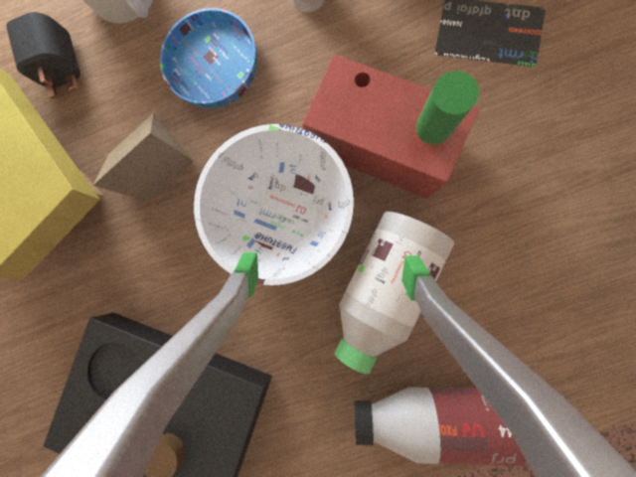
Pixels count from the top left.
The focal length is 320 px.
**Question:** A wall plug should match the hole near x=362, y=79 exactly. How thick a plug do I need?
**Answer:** 1.2 cm.

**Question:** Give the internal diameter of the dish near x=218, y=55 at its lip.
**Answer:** 8.7 cm.

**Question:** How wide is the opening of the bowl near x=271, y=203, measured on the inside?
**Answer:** 10.9 cm.

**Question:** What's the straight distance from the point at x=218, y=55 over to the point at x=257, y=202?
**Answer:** 14.9 cm.

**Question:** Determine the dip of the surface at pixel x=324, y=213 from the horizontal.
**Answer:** 47 degrees.

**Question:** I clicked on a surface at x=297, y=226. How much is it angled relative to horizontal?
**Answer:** 0 degrees.

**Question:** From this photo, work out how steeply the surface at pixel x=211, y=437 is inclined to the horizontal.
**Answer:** 0 degrees.

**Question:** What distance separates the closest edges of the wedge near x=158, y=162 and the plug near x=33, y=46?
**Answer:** 6.7 cm.

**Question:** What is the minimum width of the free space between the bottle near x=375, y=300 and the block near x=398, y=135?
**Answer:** 3.1 cm.

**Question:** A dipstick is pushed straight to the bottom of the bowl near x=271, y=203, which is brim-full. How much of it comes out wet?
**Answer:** 5.1 cm.

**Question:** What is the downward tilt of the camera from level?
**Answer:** 83 degrees.

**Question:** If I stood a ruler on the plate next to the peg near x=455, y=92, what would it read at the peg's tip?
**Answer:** 4.7 cm.

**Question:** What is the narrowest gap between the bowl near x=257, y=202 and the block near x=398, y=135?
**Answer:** 0.3 cm.

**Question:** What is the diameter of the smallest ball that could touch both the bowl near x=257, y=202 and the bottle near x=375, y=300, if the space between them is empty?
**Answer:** 2.2 cm.

